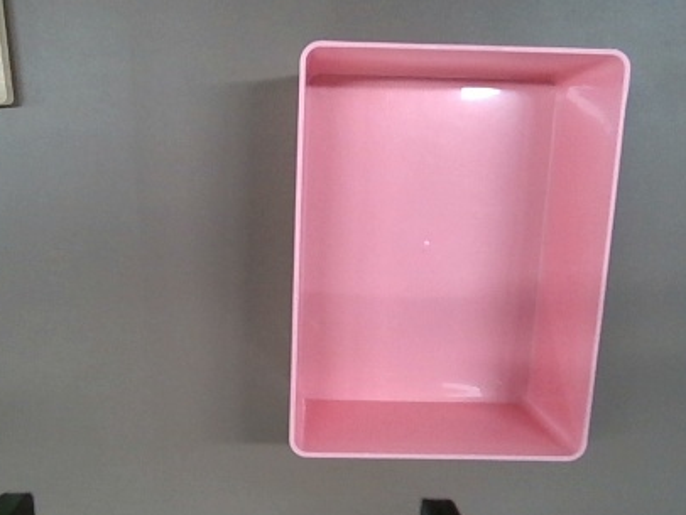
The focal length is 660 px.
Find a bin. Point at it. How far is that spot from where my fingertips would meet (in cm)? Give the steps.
Where the fingertips would meet: pixel (233, 510), depth ~ 16.4 cm
Bin: pixel (588, 254), depth ~ 52.0 cm
Ahead = object depth - fingertip depth = 52.0 - 16.4 = 35.6 cm
Right of the fingertips ~ 26.0 cm
Down from the fingertips ~ -7.5 cm
Total distance = sqrt(ahead**2 + right**2 + down**2) = sqrt(35.6**2 + 26.0**2 + (-7.5)**2) = 44.7 cm
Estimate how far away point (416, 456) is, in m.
0.527
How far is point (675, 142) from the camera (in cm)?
57.7
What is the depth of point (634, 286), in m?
0.601
